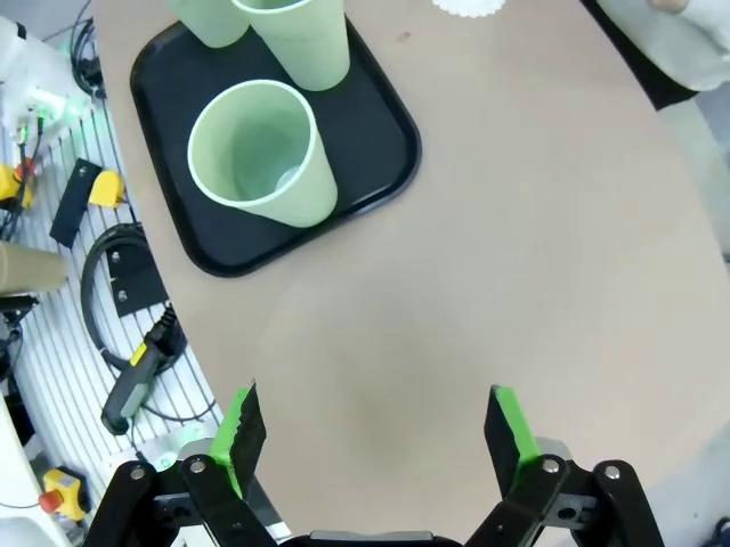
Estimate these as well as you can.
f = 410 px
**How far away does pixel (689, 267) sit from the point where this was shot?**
367 millimeters.

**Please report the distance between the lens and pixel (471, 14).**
389 millimeters.

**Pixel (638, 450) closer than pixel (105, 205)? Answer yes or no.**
Yes.

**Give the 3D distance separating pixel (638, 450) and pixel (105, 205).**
808 millimeters.

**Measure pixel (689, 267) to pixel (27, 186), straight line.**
1047 millimeters.

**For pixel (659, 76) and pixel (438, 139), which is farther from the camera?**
Pixel (659, 76).

